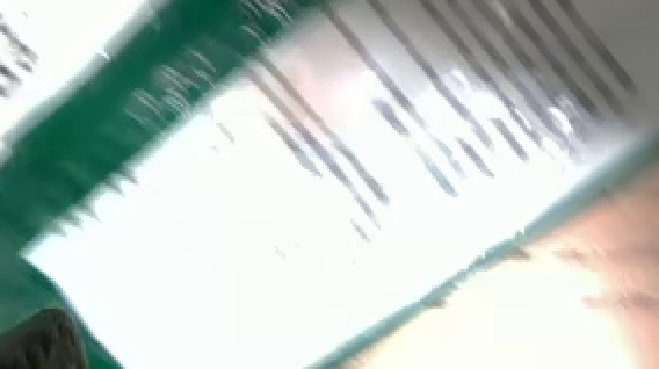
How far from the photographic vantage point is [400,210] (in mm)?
132

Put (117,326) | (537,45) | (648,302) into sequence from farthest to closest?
(117,326) > (648,302) > (537,45)

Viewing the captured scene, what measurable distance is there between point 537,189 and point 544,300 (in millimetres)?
29

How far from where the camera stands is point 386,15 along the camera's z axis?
0.119 metres

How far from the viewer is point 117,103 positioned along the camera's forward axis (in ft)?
0.467

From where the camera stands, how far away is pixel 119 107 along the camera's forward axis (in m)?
0.142

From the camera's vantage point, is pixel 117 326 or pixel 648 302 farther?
pixel 117 326

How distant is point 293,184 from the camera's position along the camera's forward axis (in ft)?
0.448

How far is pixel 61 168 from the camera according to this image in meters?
0.152

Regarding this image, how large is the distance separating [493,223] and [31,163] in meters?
0.088

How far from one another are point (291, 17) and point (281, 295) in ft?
0.173

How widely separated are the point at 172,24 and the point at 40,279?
0.063 m

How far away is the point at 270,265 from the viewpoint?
14.5 cm

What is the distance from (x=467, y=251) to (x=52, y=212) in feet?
0.265

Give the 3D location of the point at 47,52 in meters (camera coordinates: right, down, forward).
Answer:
(-0.050, -0.024, 0.144)

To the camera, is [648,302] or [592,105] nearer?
[592,105]

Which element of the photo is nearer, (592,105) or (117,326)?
(592,105)

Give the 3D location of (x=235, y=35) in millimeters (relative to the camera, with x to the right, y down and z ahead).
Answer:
(-16, -25, 129)

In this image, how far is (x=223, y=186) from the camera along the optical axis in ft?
0.463

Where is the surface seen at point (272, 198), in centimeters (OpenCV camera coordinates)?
(-1.0, 0.2, 13.9)

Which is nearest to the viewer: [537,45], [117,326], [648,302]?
[537,45]

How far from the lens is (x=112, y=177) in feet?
0.487
